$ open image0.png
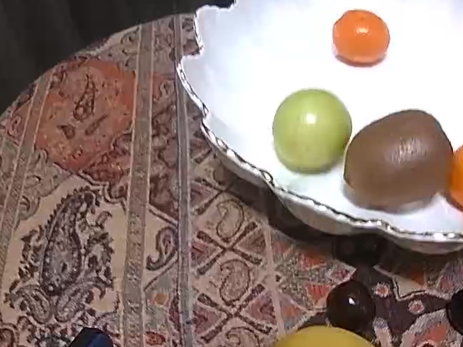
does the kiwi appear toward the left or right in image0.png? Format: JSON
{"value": "right"}
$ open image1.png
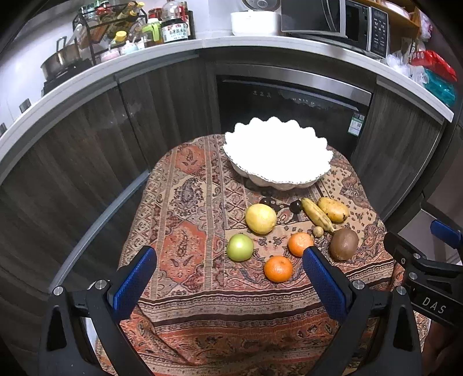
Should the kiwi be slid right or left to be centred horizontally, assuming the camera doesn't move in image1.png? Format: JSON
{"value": "left"}
